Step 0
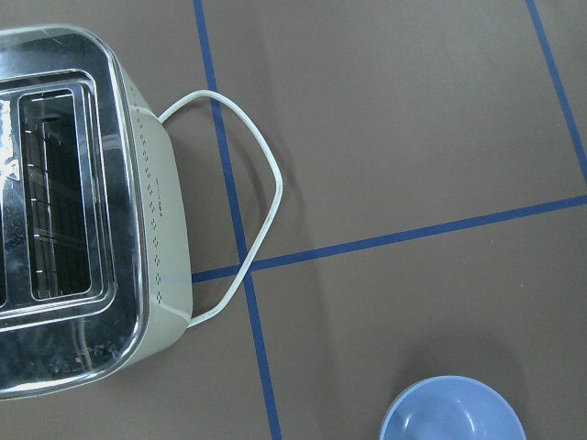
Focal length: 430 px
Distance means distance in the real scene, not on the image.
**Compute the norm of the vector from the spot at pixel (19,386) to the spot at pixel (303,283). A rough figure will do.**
268 mm

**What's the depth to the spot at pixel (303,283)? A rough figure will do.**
455 mm

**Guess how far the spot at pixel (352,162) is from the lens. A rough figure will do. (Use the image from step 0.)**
479 mm

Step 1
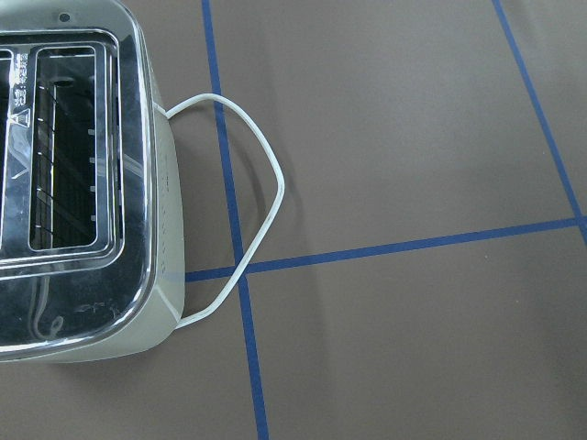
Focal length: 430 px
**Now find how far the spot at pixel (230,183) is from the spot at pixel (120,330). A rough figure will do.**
247 mm

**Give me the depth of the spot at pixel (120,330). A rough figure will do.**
245 mm

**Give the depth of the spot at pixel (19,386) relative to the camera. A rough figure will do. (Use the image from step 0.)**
257 mm

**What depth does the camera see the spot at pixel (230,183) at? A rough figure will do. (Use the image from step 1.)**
466 mm

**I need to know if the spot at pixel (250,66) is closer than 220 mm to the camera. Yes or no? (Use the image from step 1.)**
No

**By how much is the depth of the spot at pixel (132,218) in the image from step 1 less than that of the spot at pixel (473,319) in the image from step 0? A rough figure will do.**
198 mm

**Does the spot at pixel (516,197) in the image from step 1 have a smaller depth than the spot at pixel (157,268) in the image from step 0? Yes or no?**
No

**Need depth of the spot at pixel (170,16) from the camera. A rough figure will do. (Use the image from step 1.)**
522 mm

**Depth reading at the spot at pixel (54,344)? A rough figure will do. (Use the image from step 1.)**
232 mm

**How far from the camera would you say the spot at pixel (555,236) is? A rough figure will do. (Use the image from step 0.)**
472 mm

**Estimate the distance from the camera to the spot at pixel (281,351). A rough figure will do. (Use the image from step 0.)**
443 mm

